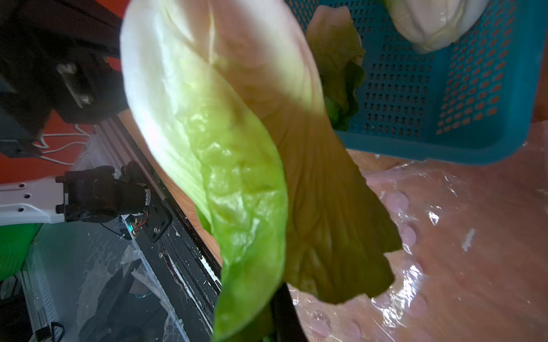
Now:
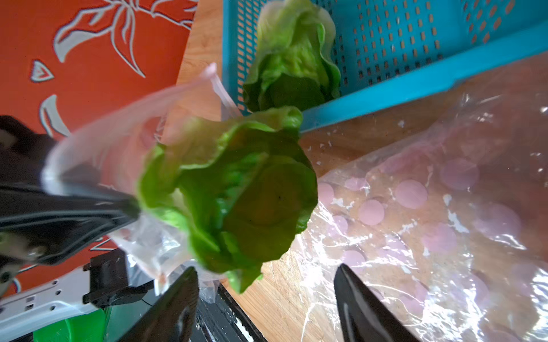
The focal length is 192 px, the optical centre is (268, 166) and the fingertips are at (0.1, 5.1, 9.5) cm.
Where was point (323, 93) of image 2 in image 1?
[339, 114]
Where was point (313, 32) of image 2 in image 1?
[350, 76]
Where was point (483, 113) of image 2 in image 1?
[423, 172]
